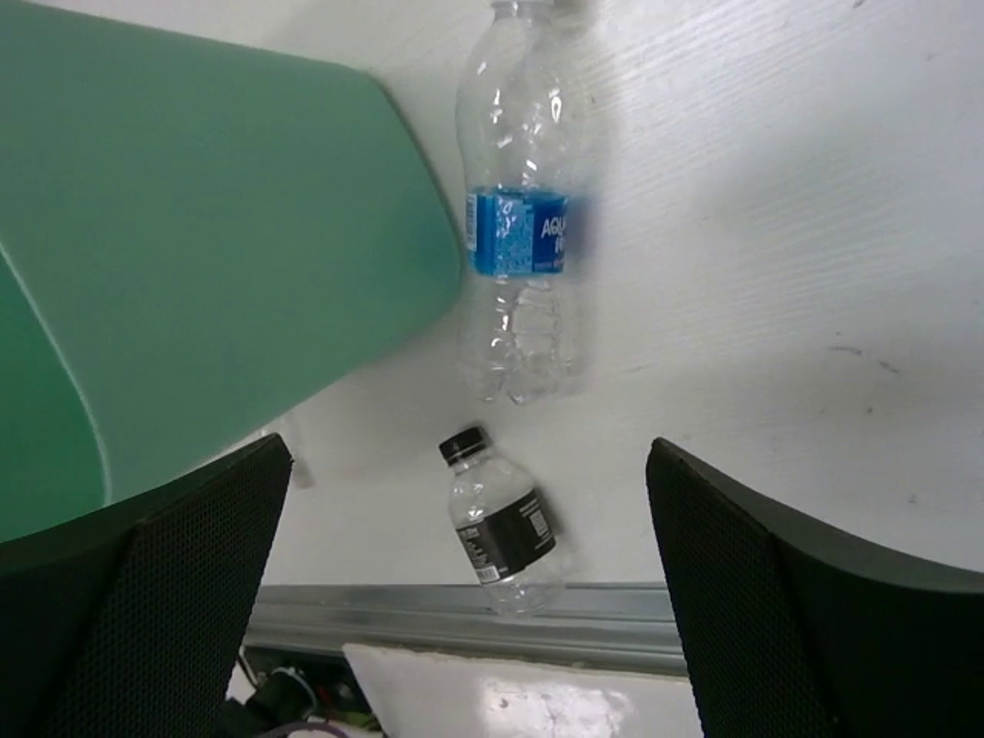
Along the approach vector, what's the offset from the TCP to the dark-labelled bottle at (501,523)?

4.0 inches

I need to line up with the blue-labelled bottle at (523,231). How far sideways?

Right by 0.8 inches

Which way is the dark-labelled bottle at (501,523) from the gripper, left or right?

Right

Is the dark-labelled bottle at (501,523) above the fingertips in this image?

No

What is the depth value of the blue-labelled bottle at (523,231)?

12.6 inches

